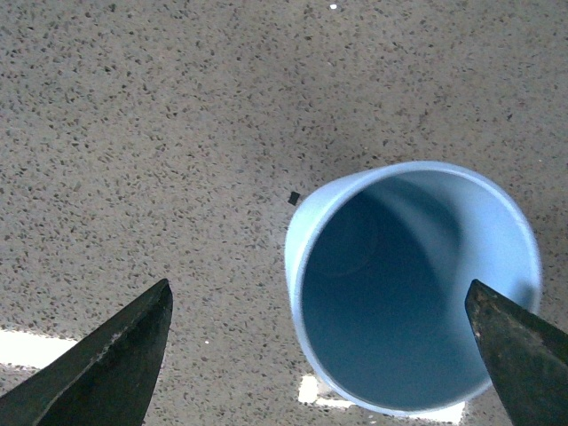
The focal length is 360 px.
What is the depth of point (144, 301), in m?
0.087
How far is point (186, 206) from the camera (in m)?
0.199
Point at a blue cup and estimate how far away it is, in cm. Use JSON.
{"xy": [389, 243], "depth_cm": 20.0}
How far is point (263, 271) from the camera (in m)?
0.207
